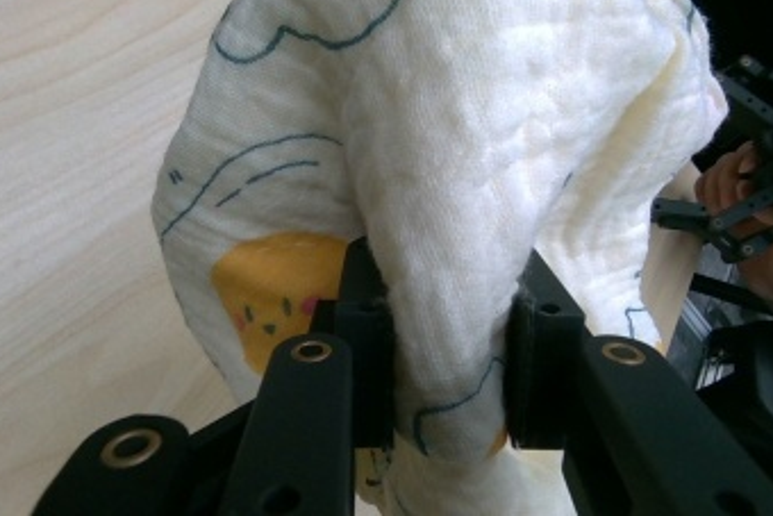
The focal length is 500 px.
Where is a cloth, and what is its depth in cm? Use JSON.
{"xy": [458, 112], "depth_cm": 7.2}
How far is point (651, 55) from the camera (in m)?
0.084
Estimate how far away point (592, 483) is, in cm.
6.8
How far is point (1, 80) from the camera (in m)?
0.197
